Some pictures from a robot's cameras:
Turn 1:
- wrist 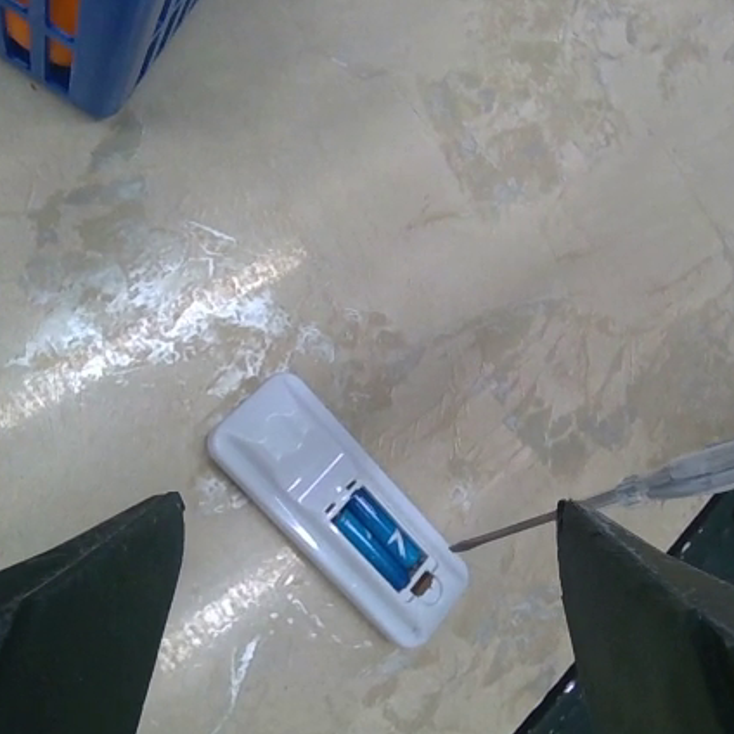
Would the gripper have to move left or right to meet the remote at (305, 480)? left
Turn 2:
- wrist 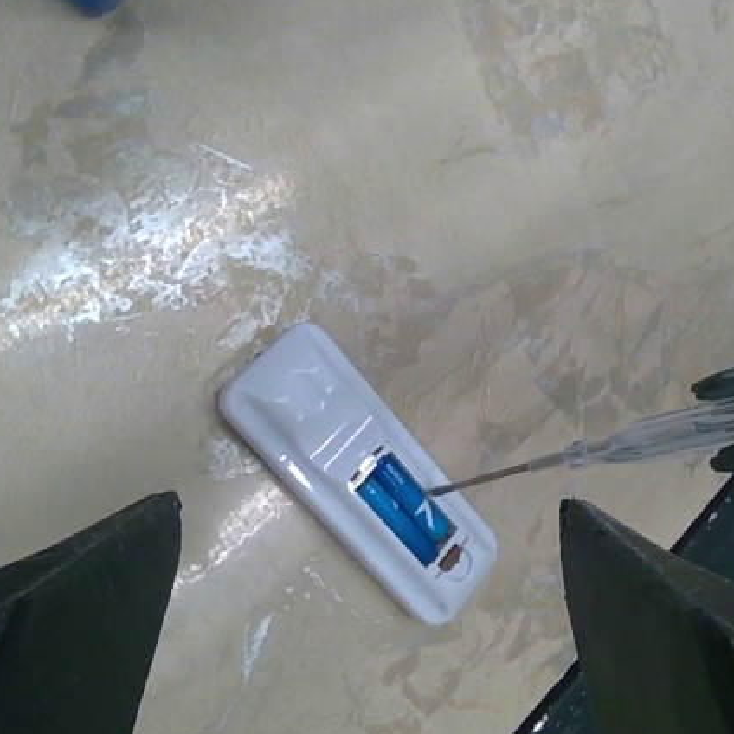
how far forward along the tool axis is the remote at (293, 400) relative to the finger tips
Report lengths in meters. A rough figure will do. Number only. 0.08
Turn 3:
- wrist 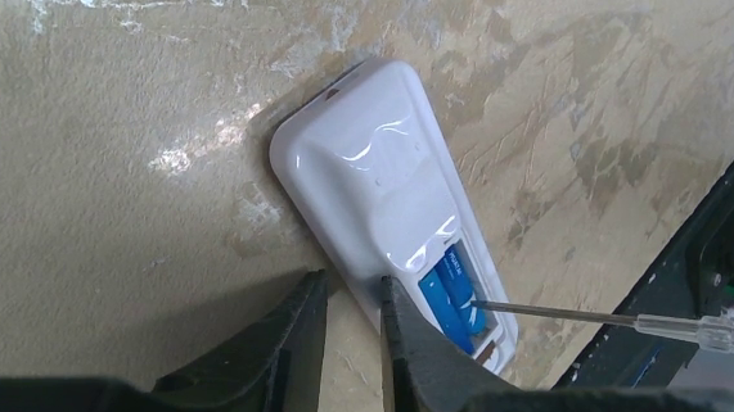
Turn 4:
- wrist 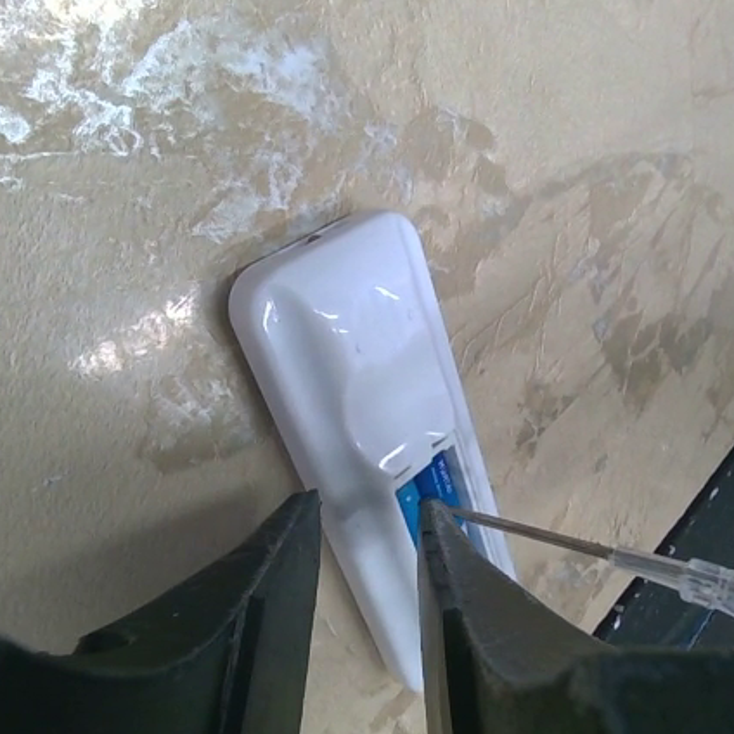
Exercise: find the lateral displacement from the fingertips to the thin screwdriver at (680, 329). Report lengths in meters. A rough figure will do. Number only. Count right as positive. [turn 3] +0.09
